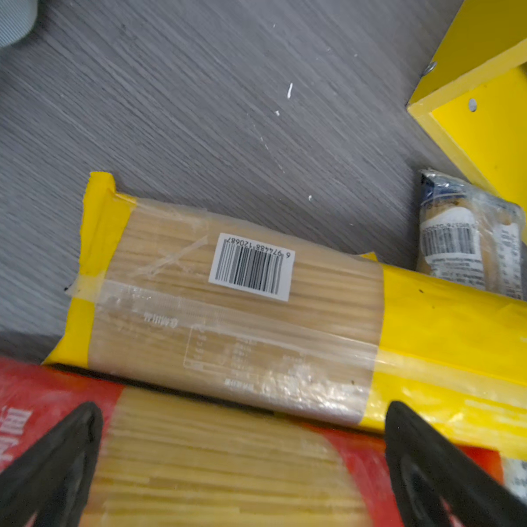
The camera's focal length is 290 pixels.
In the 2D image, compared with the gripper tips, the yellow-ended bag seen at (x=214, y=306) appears higher.
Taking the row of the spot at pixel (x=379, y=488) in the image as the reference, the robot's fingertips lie above it.
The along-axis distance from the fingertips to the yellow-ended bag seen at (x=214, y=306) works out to 4.9cm.
